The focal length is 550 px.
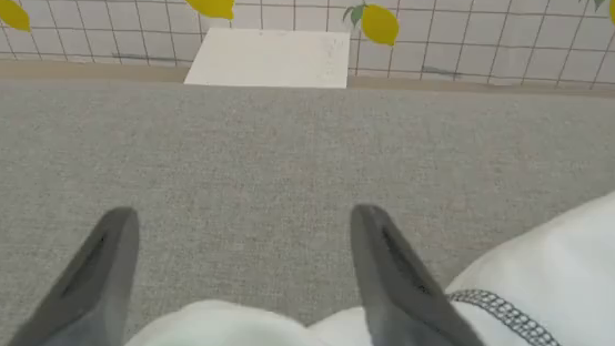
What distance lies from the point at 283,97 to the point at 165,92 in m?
0.077

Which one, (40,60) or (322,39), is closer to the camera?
(322,39)

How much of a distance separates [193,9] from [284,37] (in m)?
0.148

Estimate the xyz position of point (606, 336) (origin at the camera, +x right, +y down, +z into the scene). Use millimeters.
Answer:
(99, 55, 194)

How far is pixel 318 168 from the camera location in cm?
28.3

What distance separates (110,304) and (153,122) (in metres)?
0.246

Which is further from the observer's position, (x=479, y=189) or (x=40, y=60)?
(x=40, y=60)

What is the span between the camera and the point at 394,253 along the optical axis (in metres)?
0.095

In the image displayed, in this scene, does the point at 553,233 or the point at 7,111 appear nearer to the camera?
the point at 553,233

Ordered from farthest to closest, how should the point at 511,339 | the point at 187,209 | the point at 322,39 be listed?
the point at 322,39, the point at 187,209, the point at 511,339

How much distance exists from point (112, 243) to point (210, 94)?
0.879 feet

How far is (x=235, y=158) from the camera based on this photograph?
0.288 metres

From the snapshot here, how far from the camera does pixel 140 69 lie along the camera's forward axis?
0.909m

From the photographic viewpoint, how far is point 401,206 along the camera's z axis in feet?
0.855

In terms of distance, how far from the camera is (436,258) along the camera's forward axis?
0.775 feet

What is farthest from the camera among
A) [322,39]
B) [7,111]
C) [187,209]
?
[322,39]

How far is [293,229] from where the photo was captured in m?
0.246

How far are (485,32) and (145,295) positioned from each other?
0.738 m

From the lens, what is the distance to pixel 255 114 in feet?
1.079

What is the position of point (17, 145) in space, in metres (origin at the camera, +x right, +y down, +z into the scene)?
(-0.168, -0.017, 0.295)

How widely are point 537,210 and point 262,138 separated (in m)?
0.141

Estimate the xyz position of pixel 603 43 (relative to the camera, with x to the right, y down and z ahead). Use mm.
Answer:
(413, -183, 831)

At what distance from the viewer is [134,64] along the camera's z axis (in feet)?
2.973
